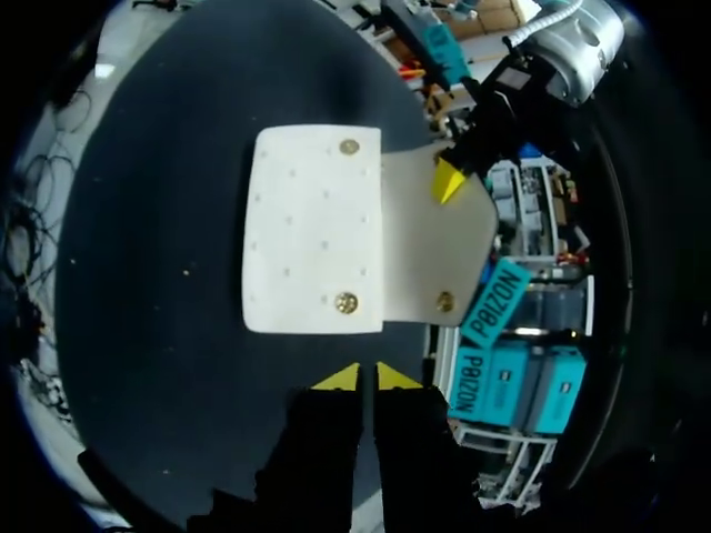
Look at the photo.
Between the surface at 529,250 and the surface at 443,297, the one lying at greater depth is the surface at 529,250.
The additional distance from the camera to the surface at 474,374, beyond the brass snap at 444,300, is 66 cm.
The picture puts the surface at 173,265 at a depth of 16 cm.
